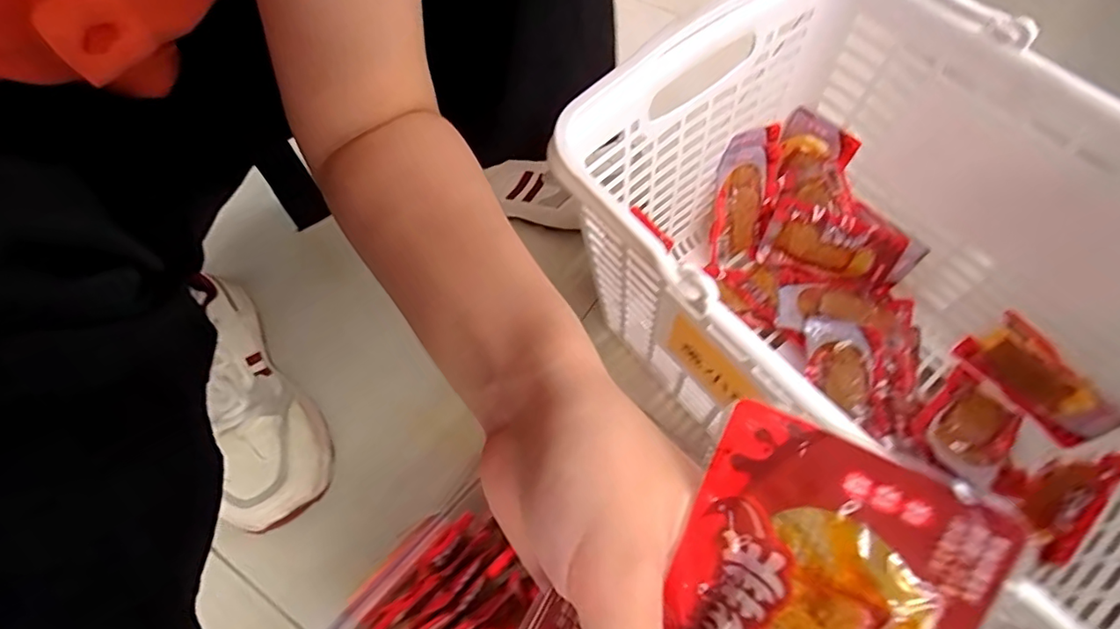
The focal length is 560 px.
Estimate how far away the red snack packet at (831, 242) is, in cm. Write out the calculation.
Endpoints: (768, 219), (926, 253)
Physical size ~ 15.1 cm
Size in the image = sqrt((926 - 768)**2 + (253 - 219)**2) = 162 px
Distance from the camera = focal length * physical size / size in the image = 560 * 15.1 / 162 = 52.2 cm
